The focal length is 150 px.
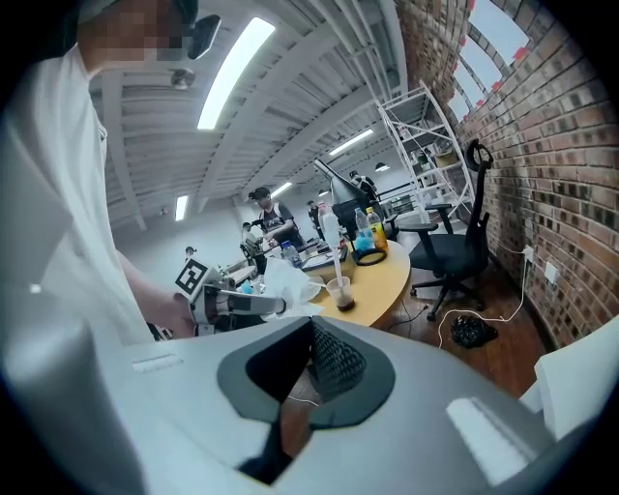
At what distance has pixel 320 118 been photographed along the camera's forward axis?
249.4 centimetres

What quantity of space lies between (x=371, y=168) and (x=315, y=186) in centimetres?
200.8

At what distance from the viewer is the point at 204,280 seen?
19.3 cm

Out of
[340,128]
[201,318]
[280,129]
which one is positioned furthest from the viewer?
[340,128]

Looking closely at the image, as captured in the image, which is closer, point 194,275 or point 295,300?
point 194,275

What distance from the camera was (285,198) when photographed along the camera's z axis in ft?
15.718

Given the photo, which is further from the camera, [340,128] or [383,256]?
[340,128]

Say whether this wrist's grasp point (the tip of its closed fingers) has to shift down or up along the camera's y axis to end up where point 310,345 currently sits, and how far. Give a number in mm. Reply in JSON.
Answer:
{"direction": "down", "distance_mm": 23}

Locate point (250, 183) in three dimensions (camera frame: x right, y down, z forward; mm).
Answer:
(-1923, -1962, 4173)

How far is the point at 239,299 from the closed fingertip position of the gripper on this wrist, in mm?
141

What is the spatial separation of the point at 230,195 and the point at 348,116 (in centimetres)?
425.4

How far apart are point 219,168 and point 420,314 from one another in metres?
3.809

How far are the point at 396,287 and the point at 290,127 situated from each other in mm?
3527

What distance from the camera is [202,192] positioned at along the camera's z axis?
3.081 metres

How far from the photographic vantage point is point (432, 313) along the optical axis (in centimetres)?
84.0

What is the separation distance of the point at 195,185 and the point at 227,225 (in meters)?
1.615

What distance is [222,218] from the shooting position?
4157 mm

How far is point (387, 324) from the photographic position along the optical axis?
1.047 m

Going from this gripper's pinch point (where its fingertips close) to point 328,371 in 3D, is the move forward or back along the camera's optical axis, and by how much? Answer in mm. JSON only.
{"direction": "back", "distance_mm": 29}

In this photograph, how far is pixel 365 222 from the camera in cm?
72.3

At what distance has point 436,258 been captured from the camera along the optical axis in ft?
2.483

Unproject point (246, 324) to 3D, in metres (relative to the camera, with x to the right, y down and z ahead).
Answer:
(-0.109, 0.132, 0.214)

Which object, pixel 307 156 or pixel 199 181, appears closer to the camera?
pixel 199 181

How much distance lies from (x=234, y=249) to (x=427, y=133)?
16.221 feet

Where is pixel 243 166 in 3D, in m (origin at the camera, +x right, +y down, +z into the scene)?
(-1.751, -2.034, 3.285)

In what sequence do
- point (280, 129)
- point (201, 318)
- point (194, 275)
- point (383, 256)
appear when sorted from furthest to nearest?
1. point (280, 129)
2. point (383, 256)
3. point (194, 275)
4. point (201, 318)

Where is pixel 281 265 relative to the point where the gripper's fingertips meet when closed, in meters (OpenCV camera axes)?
(-0.099, 0.020, 0.411)
